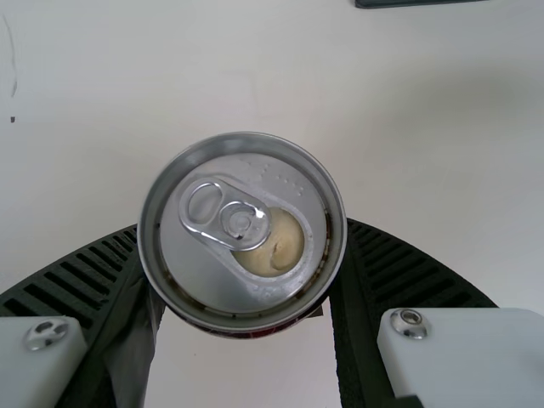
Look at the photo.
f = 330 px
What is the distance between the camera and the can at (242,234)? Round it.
10 cm
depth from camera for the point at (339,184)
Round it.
30 cm
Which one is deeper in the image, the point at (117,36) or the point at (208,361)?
the point at (117,36)
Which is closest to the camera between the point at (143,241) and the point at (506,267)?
the point at (143,241)
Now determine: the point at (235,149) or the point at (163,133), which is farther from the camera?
the point at (163,133)
